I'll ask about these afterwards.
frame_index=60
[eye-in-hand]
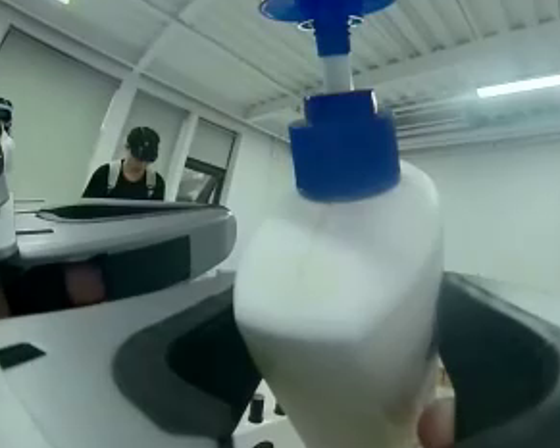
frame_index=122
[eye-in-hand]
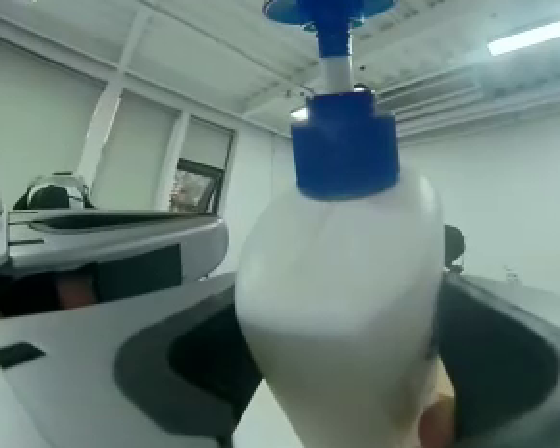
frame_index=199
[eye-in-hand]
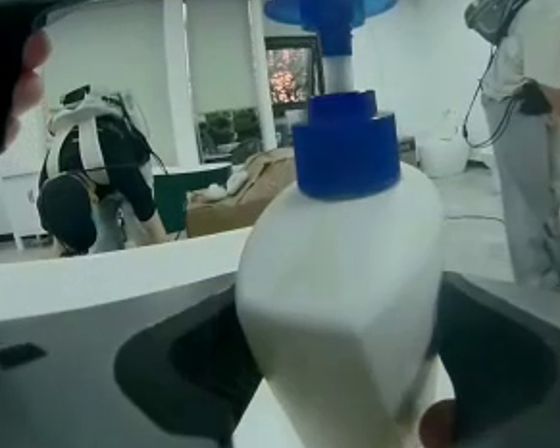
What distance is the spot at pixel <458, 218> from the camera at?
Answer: Approx. 1.86 m.
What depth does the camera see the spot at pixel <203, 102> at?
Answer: Approx. 3.19 m.
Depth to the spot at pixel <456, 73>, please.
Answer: Approx. 2.75 m.
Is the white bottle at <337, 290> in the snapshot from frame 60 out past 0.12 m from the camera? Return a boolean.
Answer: False
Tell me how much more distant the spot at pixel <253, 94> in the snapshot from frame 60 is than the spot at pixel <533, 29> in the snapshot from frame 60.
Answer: Approx. 2.44 m.
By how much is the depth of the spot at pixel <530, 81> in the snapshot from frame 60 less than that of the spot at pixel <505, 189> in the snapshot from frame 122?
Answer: 0.93 m.
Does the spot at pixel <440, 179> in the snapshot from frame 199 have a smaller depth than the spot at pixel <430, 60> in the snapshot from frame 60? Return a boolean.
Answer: False
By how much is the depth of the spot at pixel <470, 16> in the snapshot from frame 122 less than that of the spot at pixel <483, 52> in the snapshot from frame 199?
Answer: 0.93 m.
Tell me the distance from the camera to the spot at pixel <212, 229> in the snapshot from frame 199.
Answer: Approx. 1.65 m.
